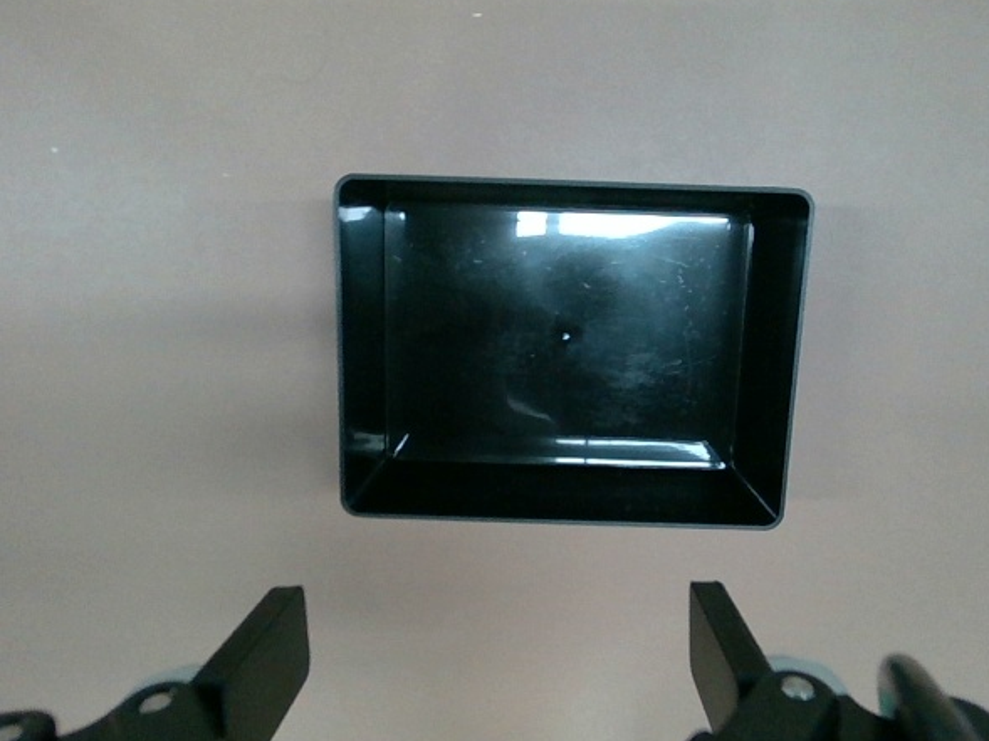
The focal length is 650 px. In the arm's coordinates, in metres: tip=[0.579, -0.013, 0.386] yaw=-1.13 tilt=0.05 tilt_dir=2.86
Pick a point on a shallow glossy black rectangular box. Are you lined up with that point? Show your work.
Shallow glossy black rectangular box: at (773, 355)
Going straight down, the gripper lands at: (540, 355)
Offset right in the image ~ 0.178 m
Offset up in the image ~ 0.007 m
Image right, in the arm's axes = (cos(yaw), sin(yaw)) = (cos(-1.13), sin(-1.13)) = (0.427, -0.904)
Image up, in the arm's axes = (-sin(yaw), cos(yaw)) = (0.904, 0.427)
Move = offset right * image right + offset up * image up = 0.178 * (0.427, -0.904) + 0.007 * (0.904, 0.427) = (0.082, -0.158) m
Target = tip + move = (0.579, -0.013) + (0.082, -0.158) = (0.661, -0.171) m
Distance to move = sqrt(0.082**2 + (-0.158)**2) = 0.178 m
Lined up (within 0.02 m)? 0.178 >= 0.02, so no
